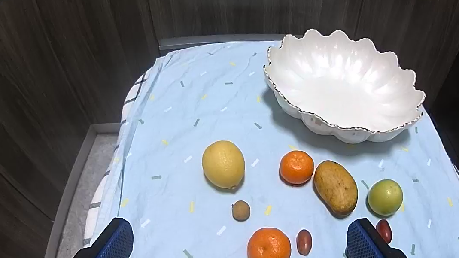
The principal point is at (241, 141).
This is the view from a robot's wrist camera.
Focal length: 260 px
From the gripper camera's point of view, where exactly is the lemon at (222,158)? Please answer with x, y, z in centimetres using the axes x right, y down, z forward. [-2.1, 1.6, 31.7]
Estimate the offset from the camera to the green apple in centimetres, expressed along x right, y down, z forward. [18.0, 6.7, 28.7]
